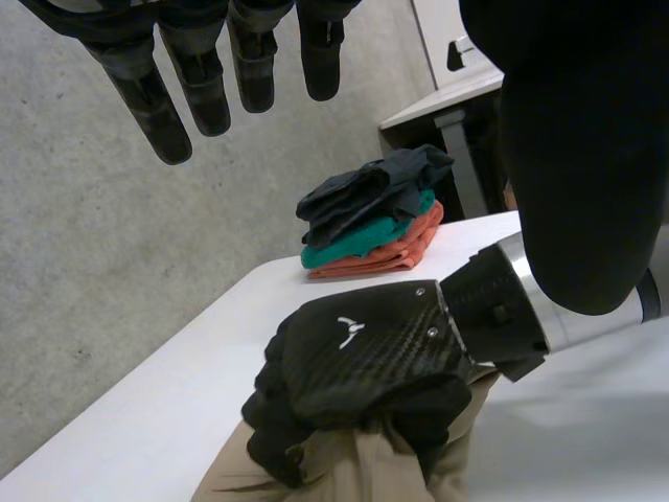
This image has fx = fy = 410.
Operator: Estimate the camera's range to point 271,126.
Robot: 1.116 m.
Operator: distance camera point 360,29
Robot: 1.733 m.
Operator: Camera-wise, point 19,462 or point 282,139, which is closer?
Robot: Point 19,462.
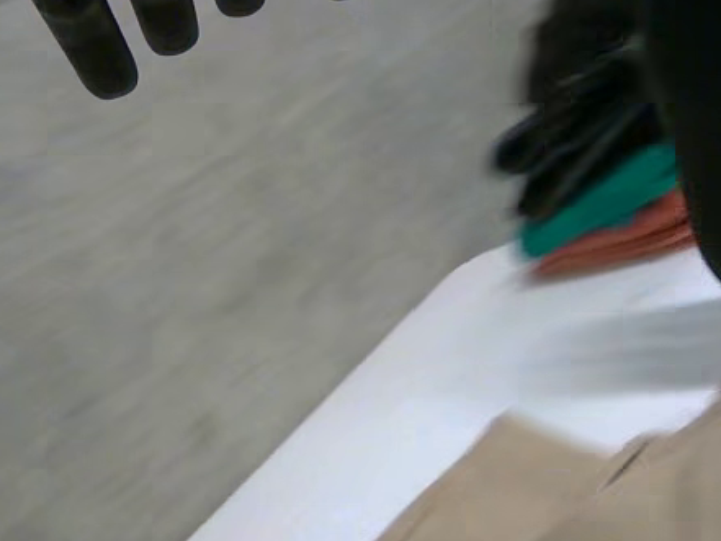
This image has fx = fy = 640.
Operator: Estimate the camera's range to point 97,352.
Robot: 0.641 m.
Operator: distance camera point 424,38
Robot: 1.011 m.
Operator: Camera-wise, point 303,31 or point 631,419, which is closer?
Robot: Point 631,419.
